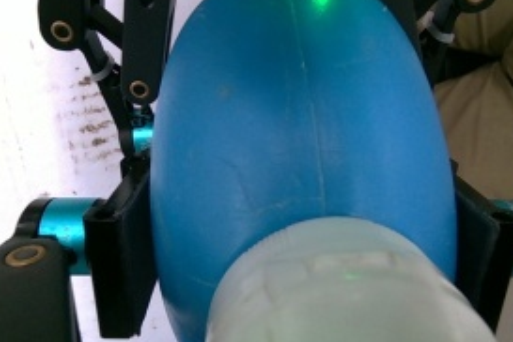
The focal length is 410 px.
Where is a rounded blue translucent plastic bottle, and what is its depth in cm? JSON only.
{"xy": [299, 138], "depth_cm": 6.6}
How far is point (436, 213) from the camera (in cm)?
7.4
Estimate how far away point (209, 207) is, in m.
0.07
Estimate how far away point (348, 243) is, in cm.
5.9
